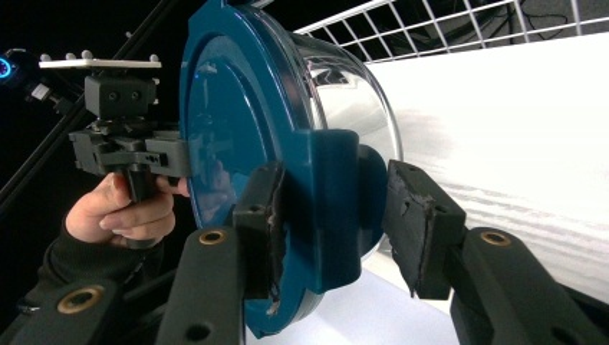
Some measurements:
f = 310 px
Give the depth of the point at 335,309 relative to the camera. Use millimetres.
403mm
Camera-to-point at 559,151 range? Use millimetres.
325mm
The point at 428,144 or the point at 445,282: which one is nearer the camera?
the point at 445,282
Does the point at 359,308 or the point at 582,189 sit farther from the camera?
the point at 359,308
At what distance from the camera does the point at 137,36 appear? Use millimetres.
1027mm
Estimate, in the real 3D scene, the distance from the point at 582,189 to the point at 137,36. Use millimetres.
1191mm
